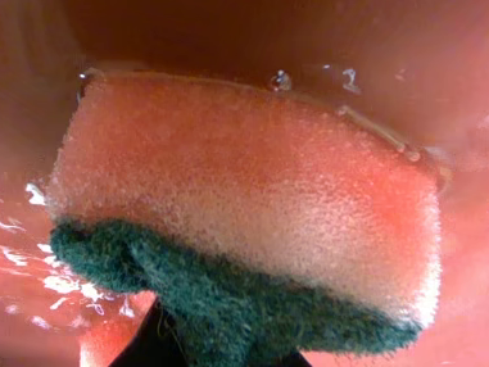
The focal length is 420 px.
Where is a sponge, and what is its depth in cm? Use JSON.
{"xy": [236, 204], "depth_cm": 5.6}
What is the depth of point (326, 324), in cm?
5.9
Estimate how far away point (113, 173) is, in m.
0.059
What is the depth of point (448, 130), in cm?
6.5
